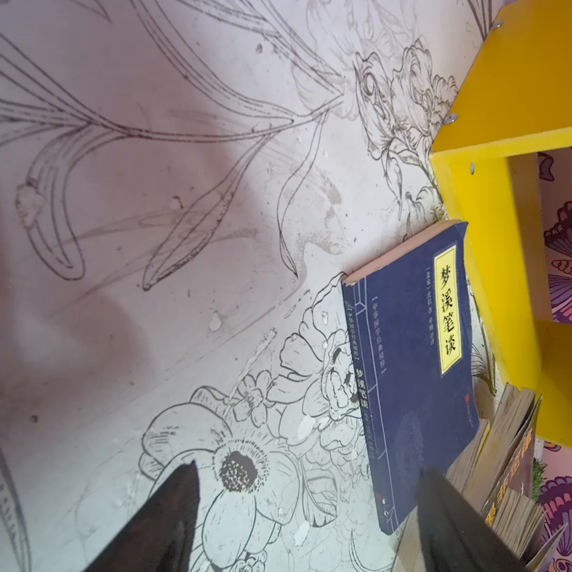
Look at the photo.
**If the gripper was sweeping leftward in the camera view to line up with the navy book at (407, 295) and stopped now, which describes its error, stopped short or overshot?**
overshot

**If the image were rotated a full 360 degrees, which side would the yellow label at (443, 266) be on, right or left?**
right

